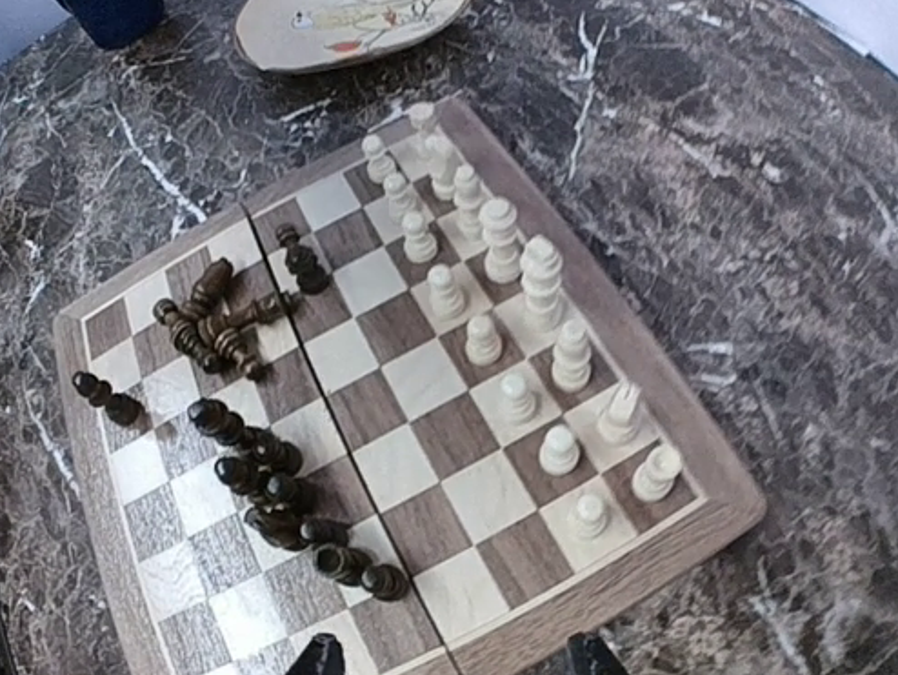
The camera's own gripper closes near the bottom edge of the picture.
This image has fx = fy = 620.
Query: Tell me whether the board at pixel x=373, y=390 sits left of the fingers.
Result: yes
Query: how much to nudge the hand left or right for the small dark pawn at pixel x=342, y=563
I need it in inches. Answer in a sentence.
Result: The TCP must translate sideways to align with the small dark pawn at pixel x=342, y=563, by 1.6 in to the left.
Query: I want to know how far the board at pixel x=373, y=390 is from the camera. I need it in inches. Answer in a sentence.
Result: The depth of the board at pixel x=373, y=390 is 11.0 in.
